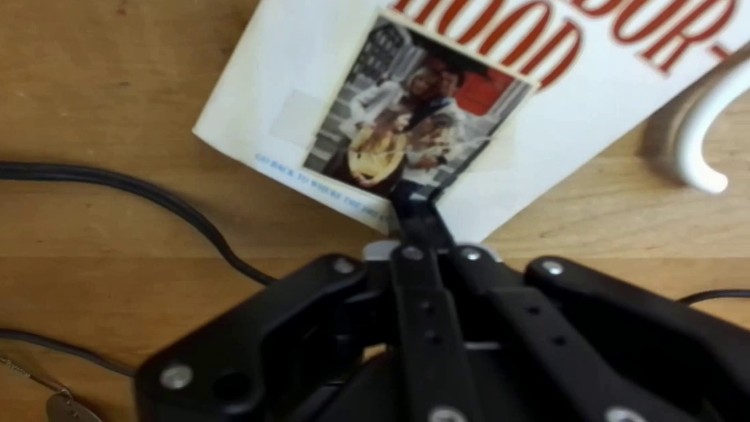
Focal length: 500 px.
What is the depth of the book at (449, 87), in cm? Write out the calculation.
True size ≈ 13.9 cm
Edge pixels: (215, 87), (685, 87)
Size in pixels = 685 - 215 = 470 px
Depth = focal length · true size / size in pixels = 500 · 13.9 / 470 = 14.8 cm
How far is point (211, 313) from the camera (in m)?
0.25
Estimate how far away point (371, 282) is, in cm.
12.4
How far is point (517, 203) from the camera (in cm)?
17.0
